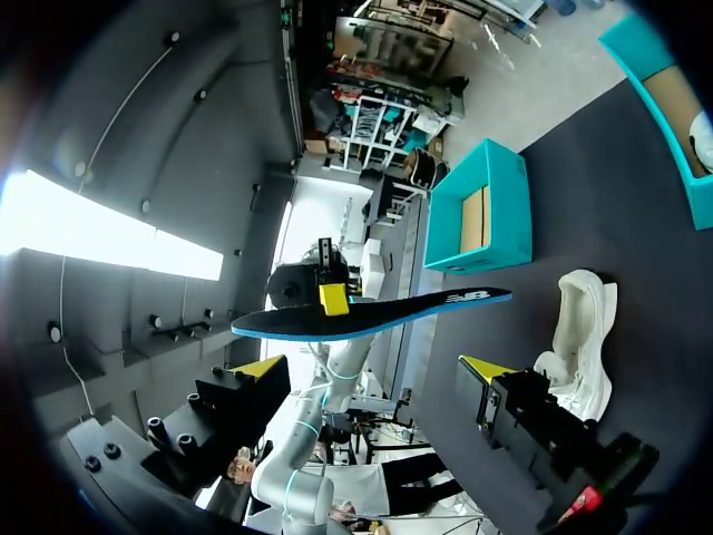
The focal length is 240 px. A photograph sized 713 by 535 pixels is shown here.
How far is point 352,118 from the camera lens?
3.072 metres

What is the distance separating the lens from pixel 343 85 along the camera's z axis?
234.7 cm

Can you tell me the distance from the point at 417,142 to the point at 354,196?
2.059 metres

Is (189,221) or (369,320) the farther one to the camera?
(189,221)

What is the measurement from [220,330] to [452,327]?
12.870 ft

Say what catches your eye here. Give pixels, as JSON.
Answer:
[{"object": "insole", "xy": [373, 313]}]

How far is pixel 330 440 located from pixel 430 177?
17.018ft

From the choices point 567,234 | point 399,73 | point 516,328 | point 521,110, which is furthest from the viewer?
point 399,73

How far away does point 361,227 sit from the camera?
16.554 feet

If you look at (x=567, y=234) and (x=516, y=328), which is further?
(x=516, y=328)

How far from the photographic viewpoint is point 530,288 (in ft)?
1.481

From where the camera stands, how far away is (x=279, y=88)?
8.375ft

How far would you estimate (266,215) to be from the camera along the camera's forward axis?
470.9 cm

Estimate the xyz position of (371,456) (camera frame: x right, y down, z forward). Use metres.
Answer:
(-0.020, 1.482, 1.486)

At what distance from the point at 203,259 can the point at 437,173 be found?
7.093 ft

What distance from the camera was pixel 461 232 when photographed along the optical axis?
0.816m

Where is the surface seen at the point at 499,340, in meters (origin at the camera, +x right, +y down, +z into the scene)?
(0.324, 0.171, 0.526)

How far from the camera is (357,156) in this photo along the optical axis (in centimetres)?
460.6
